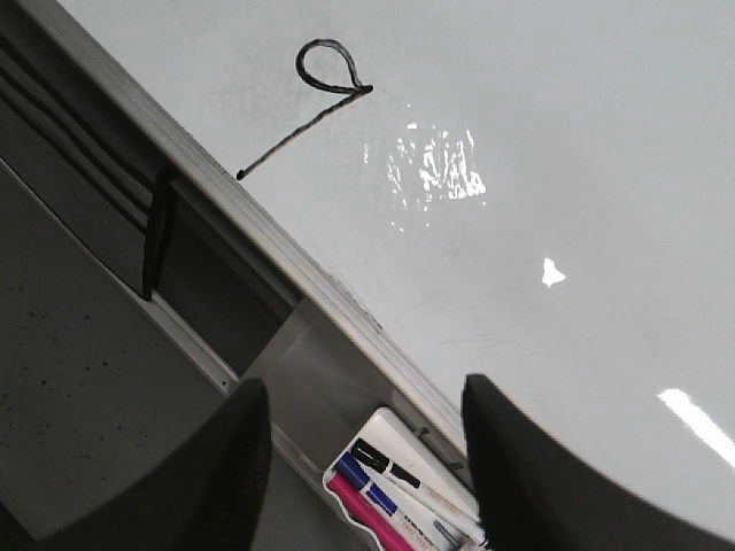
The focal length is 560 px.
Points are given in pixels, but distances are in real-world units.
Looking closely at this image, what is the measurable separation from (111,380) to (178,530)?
111.4 centimetres

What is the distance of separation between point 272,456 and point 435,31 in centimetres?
26.6

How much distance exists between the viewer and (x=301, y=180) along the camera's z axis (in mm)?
344

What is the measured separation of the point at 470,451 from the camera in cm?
11.2

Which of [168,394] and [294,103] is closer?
[294,103]

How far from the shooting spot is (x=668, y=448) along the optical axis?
0.322m

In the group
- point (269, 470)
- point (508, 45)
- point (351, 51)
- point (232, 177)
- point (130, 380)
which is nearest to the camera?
point (269, 470)

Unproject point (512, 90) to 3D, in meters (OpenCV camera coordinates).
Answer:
(0.076, -0.094, 0.305)

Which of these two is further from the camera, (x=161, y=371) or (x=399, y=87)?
(x=161, y=371)

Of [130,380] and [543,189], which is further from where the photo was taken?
[130,380]

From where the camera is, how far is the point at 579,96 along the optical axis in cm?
29.8

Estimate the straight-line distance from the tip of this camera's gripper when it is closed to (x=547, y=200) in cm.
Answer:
22.8

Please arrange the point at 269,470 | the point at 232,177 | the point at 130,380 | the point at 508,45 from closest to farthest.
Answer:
the point at 269,470, the point at 508,45, the point at 232,177, the point at 130,380

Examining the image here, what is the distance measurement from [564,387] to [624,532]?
284mm

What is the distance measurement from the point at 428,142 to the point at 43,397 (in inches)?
38.07

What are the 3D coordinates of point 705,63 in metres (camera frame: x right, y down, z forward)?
(0.165, -0.099, 0.281)

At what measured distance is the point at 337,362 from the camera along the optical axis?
48.9 centimetres

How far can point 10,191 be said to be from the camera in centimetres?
113.2

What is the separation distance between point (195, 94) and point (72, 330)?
884 mm

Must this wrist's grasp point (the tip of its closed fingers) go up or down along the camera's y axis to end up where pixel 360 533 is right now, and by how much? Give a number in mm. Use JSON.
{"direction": "down", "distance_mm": 190}

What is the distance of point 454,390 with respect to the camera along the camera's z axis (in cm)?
34.6

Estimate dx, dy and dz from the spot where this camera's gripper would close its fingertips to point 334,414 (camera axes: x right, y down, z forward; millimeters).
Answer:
(-38, 120, 447)

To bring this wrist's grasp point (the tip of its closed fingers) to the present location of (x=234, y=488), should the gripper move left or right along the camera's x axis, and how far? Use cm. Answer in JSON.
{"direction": "left", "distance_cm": 2.1}

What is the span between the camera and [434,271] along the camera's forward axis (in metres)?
0.335

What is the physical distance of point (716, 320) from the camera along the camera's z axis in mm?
303

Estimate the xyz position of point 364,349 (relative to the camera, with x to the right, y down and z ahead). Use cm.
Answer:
(-0.5, 5.4, 34.8)

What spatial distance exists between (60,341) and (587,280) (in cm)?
102.5
